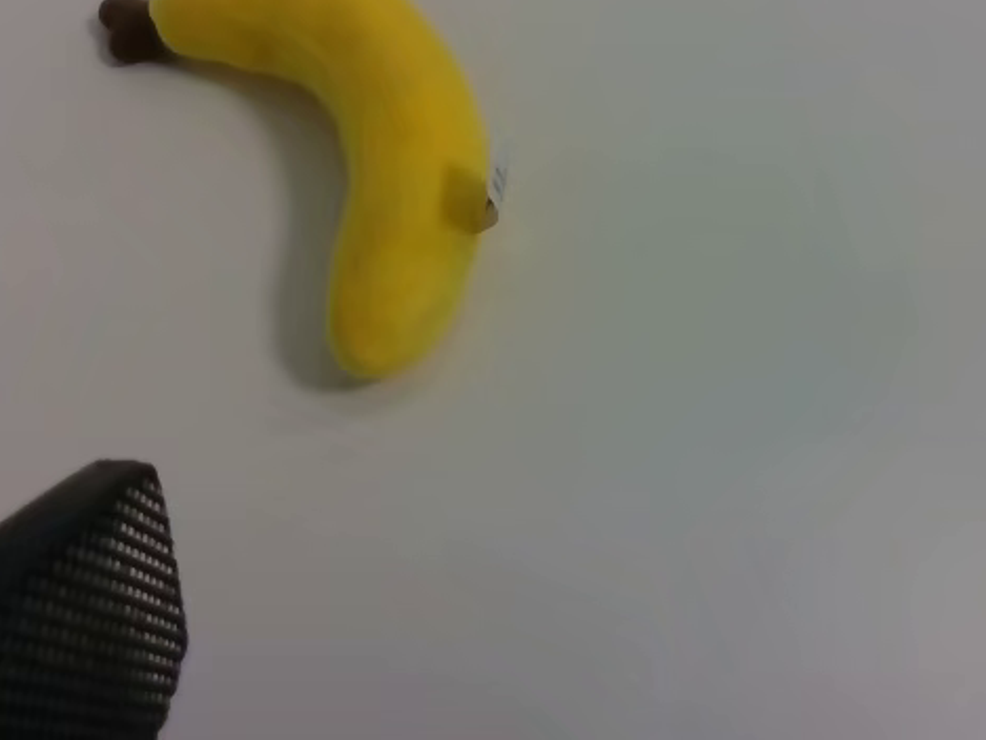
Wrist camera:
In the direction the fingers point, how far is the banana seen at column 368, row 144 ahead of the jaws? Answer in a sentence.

The along-axis distance from the fingertips to the banana seen at column 368, row 144 works out to 0.225 metres.

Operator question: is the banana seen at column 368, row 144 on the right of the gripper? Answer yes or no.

no

